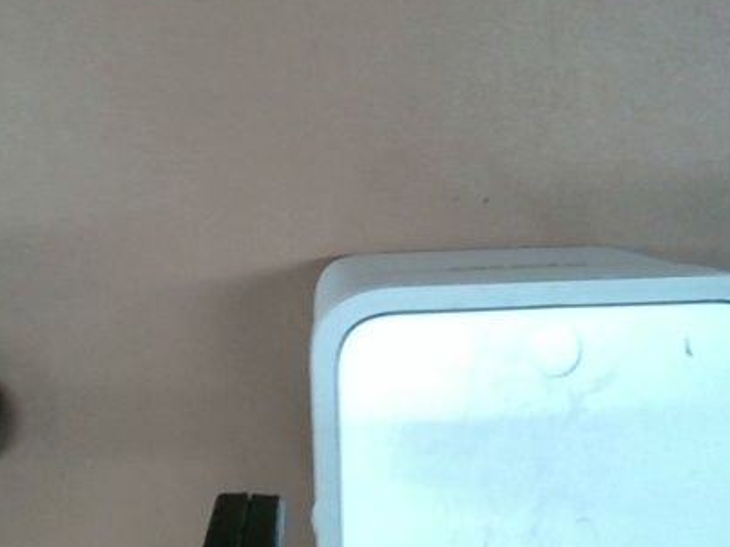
Tell me the distance between the camera and the spot at pixel [564, 249]. Tell me briefly. Answer: Roughly 12.7 inches.
Tell me the distance between the camera and the spot at pixel [24, 250]. Tell me briefly. Answer: Roughly 12.3 inches.
Tell me the distance between the camera and the spot at pixel [276, 341]. Tell me briefly. Answer: Roughly 13.0 inches.
Tell me the distance between the camera and the spot at pixel [104, 42]. Tell me briefly. Answer: Roughly 11.9 inches.
Tell me the distance between the camera and the spot at pixel [609, 323]. Tell me briefly. Answer: Roughly 8.3 inches.
Tell me the distance between the camera and the spot at pixel [538, 158]. Tell me briefly. Answer: Roughly 12.9 inches.
